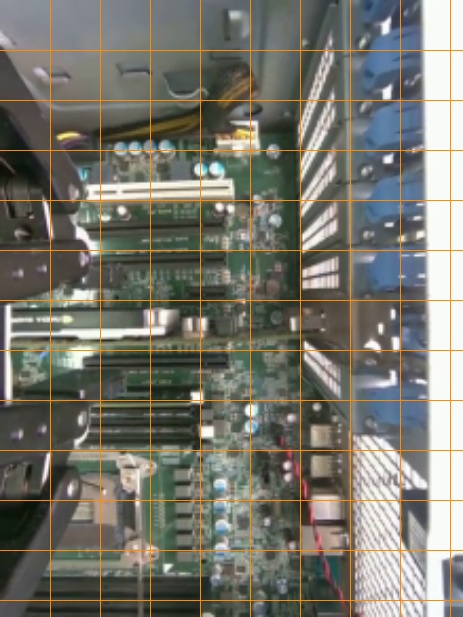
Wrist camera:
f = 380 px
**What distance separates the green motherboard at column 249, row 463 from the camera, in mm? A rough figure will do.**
236

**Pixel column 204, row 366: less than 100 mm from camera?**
Nope

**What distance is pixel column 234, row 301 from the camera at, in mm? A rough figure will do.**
233

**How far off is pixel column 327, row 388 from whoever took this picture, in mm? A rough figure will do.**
160

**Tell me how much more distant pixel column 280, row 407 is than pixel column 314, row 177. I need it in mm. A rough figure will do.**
61

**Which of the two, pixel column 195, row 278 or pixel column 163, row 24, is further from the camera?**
pixel column 195, row 278

